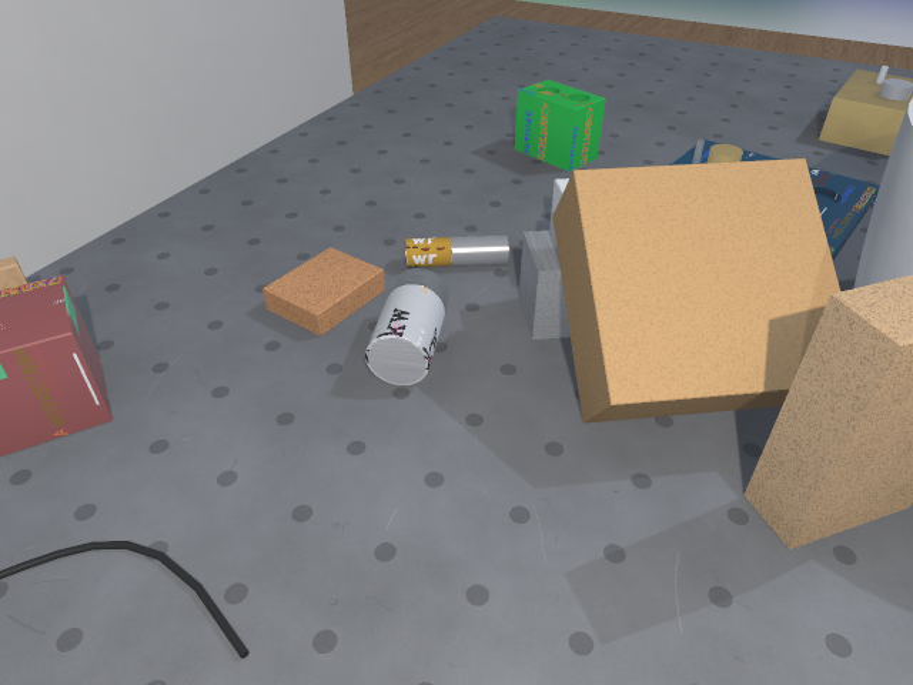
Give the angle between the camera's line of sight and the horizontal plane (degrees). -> 39
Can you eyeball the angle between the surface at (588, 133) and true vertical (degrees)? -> 0
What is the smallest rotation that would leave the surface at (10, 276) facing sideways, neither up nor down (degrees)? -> 1
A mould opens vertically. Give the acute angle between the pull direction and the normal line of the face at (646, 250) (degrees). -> 35
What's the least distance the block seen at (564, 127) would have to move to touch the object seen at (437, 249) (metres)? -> 0.138
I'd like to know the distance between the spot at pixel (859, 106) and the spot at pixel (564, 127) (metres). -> 0.256
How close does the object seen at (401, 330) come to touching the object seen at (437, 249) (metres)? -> 0.043
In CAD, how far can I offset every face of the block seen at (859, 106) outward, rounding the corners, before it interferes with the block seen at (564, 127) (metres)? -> 0.205
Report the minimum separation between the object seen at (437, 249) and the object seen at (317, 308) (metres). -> 0.023
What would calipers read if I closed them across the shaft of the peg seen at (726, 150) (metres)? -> 0.020
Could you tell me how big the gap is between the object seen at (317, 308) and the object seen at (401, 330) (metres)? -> 0.019
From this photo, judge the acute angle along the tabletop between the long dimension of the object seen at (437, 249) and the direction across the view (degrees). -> 4
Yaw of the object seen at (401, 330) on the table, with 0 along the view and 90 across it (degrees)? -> 9
